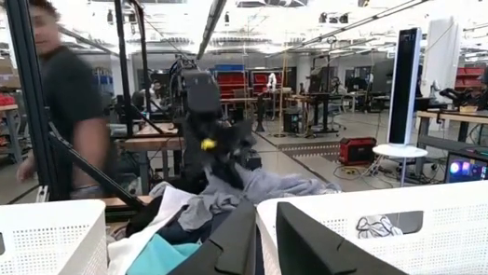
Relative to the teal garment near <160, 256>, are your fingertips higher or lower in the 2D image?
higher

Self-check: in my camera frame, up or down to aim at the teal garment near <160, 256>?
down

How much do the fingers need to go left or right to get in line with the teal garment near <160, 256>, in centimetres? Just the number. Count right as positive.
-12.2

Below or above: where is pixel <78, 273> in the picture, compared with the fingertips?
below

